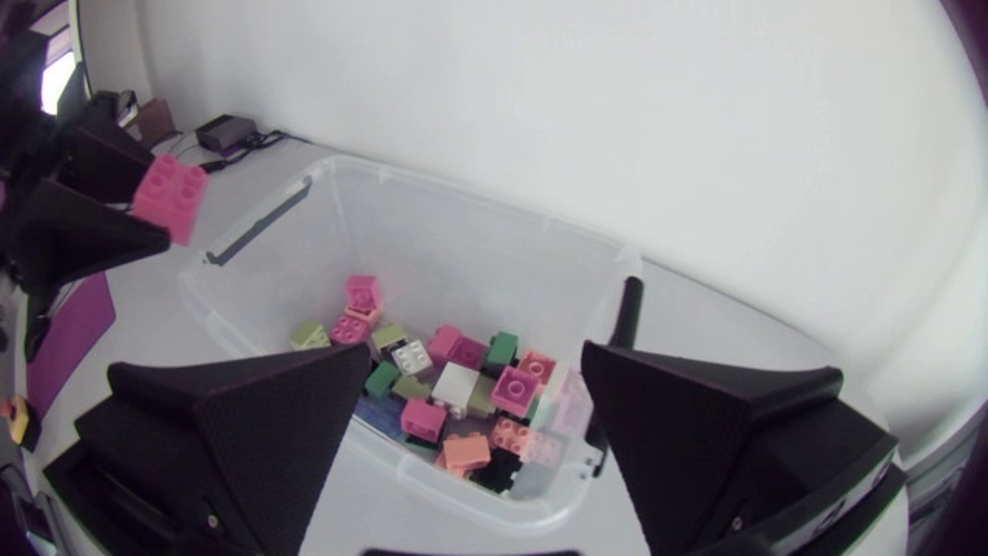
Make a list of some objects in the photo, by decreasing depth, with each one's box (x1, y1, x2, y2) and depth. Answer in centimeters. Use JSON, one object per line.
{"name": "light green toy brick", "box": [370, 323, 408, 354], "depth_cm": 33.0}
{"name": "white toy brick", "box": [392, 340, 432, 375], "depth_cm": 32.4}
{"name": "clear plastic bin", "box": [181, 156, 641, 534], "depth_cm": 29.8}
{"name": "green toy brick", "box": [483, 332, 519, 374], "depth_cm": 29.7}
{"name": "light green toy brick", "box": [290, 320, 330, 351], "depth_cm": 29.6}
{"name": "white toy brick", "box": [432, 363, 480, 420], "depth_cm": 29.5}
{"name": "green toy brick", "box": [364, 361, 400, 398], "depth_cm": 29.1}
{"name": "light green toy brick", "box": [392, 375, 432, 400], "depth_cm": 29.1}
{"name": "light green toy brick", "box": [468, 375, 497, 419], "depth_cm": 28.2}

